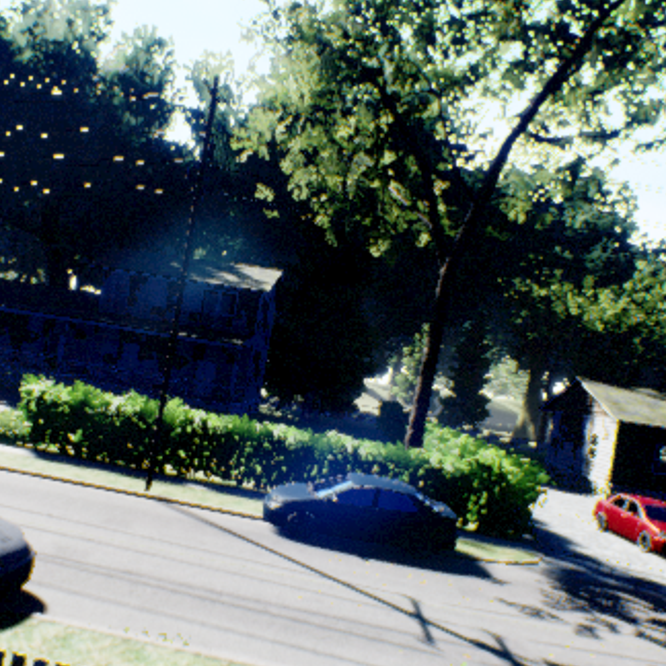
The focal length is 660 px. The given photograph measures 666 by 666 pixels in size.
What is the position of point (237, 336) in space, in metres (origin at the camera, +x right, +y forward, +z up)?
(-5.91, 39.25, -0.25)

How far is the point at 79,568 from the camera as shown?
1110 cm

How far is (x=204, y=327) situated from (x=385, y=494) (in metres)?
26.1

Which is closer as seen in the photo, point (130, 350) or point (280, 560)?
point (280, 560)

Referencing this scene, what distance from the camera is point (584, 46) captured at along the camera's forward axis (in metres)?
19.8

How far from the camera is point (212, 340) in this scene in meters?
35.5

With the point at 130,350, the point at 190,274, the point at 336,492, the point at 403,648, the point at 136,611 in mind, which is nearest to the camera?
the point at 136,611

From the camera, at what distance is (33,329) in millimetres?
40555

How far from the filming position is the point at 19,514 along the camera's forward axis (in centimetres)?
1355

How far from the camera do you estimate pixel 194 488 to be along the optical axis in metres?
19.5

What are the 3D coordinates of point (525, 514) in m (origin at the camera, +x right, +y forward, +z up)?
(6.06, 21.91, -5.92)

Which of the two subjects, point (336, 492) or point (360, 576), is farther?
point (336, 492)

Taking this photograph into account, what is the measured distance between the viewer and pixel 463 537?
19.8 meters

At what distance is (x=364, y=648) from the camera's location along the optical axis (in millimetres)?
10244

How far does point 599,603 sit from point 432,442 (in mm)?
17042

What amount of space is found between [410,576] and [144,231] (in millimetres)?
43443

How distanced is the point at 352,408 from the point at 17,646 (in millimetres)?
58336

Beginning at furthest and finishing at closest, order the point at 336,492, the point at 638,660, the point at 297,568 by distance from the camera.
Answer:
the point at 336,492 > the point at 297,568 > the point at 638,660

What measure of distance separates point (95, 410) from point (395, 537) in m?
10.9

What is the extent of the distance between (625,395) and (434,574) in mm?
28284

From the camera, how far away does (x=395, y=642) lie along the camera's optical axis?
1075 centimetres

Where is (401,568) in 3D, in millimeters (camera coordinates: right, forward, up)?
(1528, 15405, -5505)

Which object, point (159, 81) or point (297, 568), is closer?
point (297, 568)
